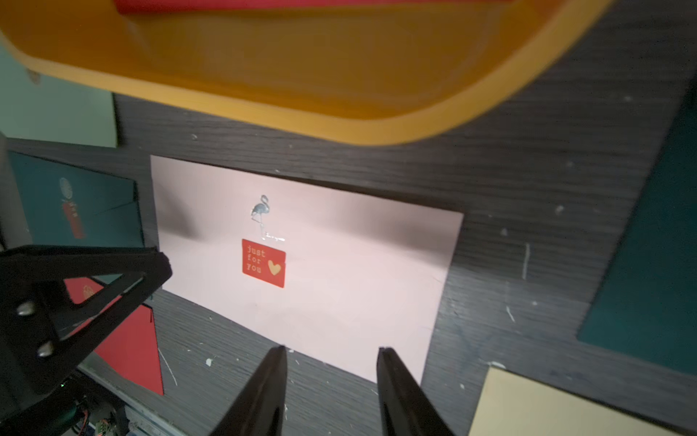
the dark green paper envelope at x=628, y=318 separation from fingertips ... 123 millimeters
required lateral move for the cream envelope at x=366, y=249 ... right
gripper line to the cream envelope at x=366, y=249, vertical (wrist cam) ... up by 10 millimeters
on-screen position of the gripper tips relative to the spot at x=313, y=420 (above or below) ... above
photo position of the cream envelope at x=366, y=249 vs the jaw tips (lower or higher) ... higher
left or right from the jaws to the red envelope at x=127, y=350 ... left
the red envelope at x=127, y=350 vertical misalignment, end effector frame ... down by 171 millimeters
